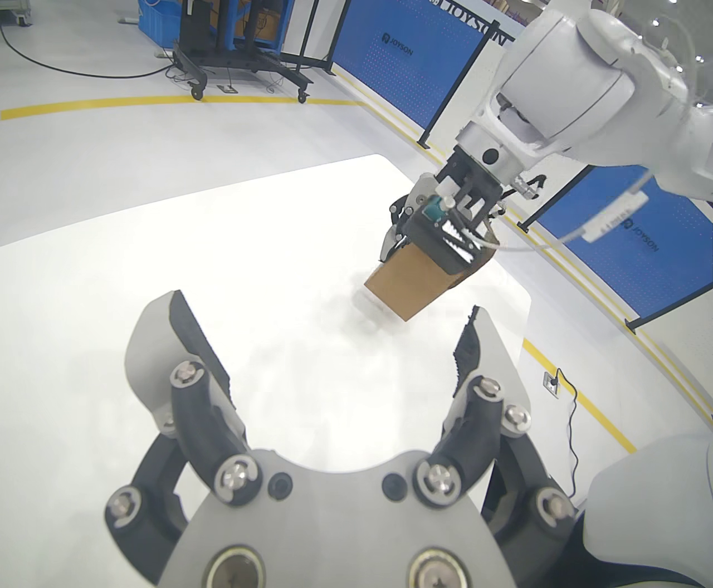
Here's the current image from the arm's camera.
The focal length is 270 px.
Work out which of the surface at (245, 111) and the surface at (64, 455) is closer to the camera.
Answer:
the surface at (64, 455)
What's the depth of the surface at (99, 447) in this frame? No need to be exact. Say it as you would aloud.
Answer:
twenty-one centimetres
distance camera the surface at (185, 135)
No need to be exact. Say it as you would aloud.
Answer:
one hundred forty-four centimetres
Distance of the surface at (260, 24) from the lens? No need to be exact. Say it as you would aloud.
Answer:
two hundred twenty-six centimetres
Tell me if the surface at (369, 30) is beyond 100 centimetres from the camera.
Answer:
yes
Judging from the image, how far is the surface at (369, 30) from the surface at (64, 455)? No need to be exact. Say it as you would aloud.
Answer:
three hundred ninety centimetres
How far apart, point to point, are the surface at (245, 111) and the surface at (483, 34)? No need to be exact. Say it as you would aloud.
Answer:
two hundred twenty-two centimetres
